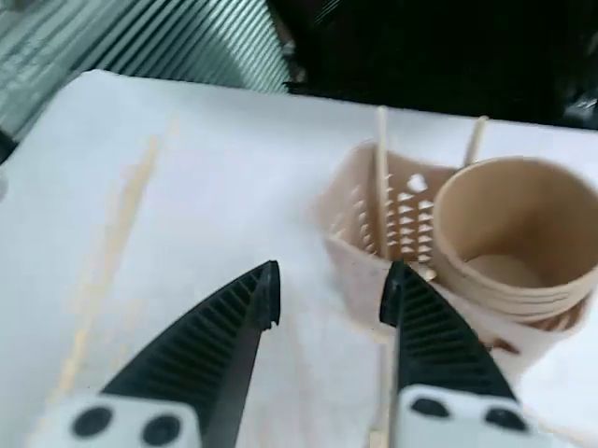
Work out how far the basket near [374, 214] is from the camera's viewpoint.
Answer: 30.7cm
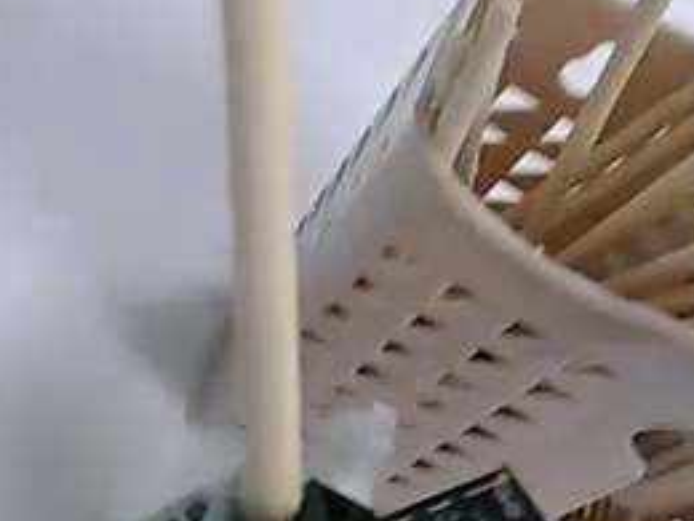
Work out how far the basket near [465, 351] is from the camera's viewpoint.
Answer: 26.9cm
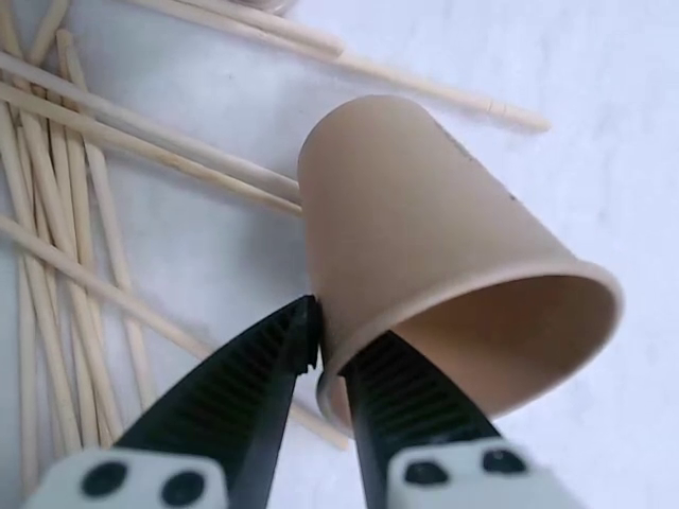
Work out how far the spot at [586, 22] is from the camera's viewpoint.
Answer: 19.8cm
